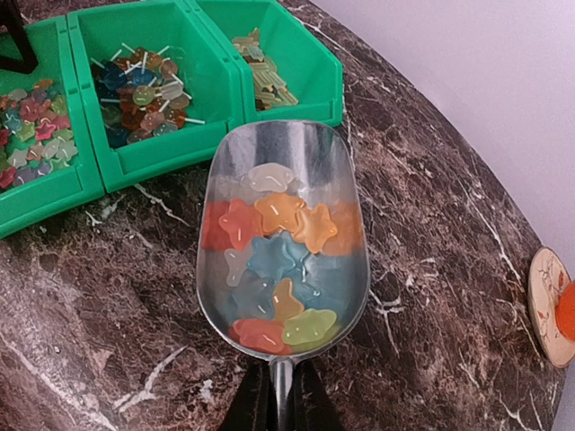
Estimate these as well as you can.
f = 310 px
the metal scoop at (x=270, y=148) depth (m) = 0.128
closest between the spot at (x=104, y=151) and the spot at (x=478, y=362) = spot at (x=104, y=151)
nearer to lens (the spot at (x=535, y=151) / the spot at (x=145, y=334)) = spot at (x=145, y=334)
viewer distance to the spot at (x=149, y=36) (m) = 0.266
